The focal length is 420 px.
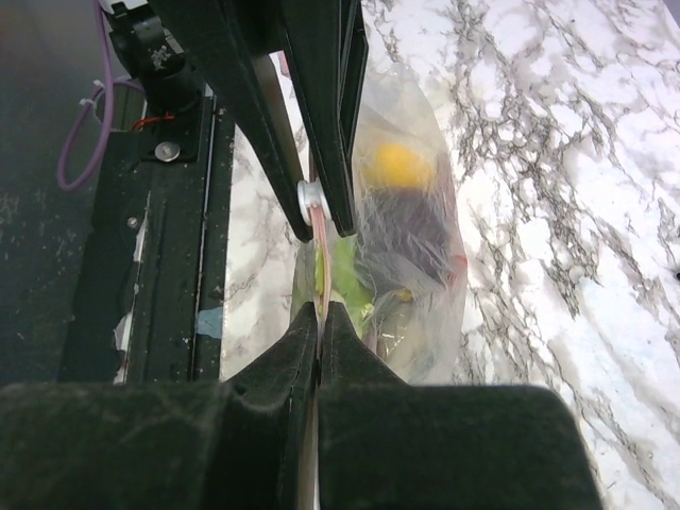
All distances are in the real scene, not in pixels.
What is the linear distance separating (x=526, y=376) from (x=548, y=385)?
0.02 metres

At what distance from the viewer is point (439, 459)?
1.19 inches

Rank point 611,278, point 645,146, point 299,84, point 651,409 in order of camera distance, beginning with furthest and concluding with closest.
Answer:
1. point 645,146
2. point 611,278
3. point 651,409
4. point 299,84

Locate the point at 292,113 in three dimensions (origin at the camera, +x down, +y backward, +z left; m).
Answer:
(-0.192, -0.555, 0.067)

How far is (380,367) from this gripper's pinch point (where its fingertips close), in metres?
0.06

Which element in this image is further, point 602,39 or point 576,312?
point 602,39

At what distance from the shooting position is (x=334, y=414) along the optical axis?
33 millimetres

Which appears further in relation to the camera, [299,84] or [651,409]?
[651,409]

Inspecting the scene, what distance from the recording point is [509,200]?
513 millimetres

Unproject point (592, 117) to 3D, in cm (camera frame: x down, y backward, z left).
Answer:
(-19.7, -58.1, -35.1)

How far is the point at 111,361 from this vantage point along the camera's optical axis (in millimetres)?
406

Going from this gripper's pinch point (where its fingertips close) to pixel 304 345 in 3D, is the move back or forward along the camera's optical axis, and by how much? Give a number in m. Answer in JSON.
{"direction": "back", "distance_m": 0.047}

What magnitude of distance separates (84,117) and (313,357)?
57.8cm

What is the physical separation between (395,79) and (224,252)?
0.34 meters

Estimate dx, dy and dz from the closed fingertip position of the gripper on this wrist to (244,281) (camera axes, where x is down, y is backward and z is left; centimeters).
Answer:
(0.6, -30.2, 10.0)

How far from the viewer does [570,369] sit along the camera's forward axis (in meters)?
0.43

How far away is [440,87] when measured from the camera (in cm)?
59.0

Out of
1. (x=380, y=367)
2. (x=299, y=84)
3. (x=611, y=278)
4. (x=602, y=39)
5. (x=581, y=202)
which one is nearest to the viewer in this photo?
(x=380, y=367)

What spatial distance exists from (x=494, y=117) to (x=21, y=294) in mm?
608

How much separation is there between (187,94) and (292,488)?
55.2 centimetres

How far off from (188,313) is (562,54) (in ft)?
2.14

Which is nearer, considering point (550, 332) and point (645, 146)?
point (550, 332)

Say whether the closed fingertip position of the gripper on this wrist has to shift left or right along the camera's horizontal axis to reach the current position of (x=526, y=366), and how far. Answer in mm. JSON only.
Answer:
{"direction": "right", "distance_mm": 195}

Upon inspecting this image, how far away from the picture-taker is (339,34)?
4.38 inches

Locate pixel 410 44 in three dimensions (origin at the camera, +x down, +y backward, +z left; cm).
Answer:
(-32.2, -62.6, -10.2)

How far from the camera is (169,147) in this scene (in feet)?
1.69

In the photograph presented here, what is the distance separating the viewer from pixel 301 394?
73 mm
